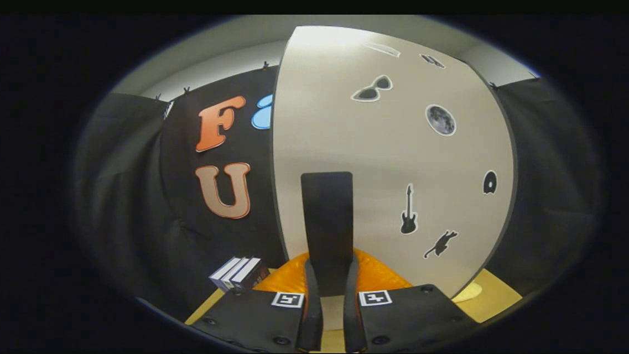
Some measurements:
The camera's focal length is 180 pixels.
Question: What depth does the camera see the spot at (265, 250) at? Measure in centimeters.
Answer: 74.7 cm

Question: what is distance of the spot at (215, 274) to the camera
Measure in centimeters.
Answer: 39.6 cm

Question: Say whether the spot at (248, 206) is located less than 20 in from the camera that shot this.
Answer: No

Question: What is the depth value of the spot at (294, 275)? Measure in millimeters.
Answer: 96 mm

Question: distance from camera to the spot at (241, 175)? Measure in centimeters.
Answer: 73.1 cm

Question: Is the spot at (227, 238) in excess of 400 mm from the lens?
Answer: Yes

